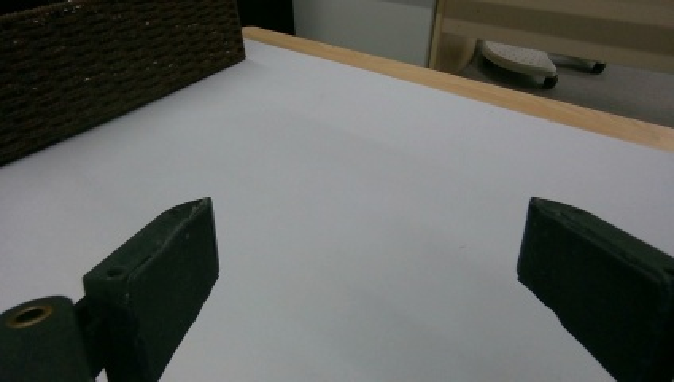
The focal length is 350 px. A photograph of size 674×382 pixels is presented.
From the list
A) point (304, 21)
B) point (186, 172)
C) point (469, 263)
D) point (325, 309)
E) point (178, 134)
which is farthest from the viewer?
point (304, 21)

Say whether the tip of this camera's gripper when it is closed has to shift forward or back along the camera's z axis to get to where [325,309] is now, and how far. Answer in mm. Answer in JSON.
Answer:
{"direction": "forward", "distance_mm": 112}

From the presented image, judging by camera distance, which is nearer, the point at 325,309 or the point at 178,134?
the point at 325,309

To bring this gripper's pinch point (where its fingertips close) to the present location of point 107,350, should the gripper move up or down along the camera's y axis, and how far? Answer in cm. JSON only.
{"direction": "down", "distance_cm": 2.3}

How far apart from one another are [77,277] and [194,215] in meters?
0.234

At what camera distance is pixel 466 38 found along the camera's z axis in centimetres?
171.4

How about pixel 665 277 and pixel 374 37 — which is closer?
pixel 665 277

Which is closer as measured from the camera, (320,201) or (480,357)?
(480,357)

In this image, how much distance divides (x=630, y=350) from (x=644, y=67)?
145.0cm

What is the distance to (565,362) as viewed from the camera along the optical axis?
0.194 m

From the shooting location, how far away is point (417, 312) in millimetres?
220

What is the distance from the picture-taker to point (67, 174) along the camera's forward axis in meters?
0.340

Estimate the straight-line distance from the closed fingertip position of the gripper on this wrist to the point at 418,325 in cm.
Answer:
13.5

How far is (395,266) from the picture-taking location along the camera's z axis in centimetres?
24.7

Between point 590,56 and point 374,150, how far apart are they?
4.048 ft

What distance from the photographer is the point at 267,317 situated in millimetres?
221

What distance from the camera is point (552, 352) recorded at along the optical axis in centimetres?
19.8

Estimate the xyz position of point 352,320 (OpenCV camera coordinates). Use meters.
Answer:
(0.010, 0.082, 0.218)

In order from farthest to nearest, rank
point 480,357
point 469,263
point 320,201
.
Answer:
point 320,201, point 469,263, point 480,357

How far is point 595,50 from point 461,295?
132.5 centimetres

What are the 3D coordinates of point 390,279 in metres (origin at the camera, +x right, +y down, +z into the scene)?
(0.037, 0.061, 0.239)

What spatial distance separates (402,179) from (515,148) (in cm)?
12.4

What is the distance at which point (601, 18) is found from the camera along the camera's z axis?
1092mm

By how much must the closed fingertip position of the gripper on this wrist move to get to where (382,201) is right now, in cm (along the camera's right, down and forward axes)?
(3.0, 0.3, 18.3)

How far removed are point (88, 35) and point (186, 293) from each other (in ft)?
1.332

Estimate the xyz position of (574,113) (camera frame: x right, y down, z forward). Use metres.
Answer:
(0.289, -0.093, 0.416)

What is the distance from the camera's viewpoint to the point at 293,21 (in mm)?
1585
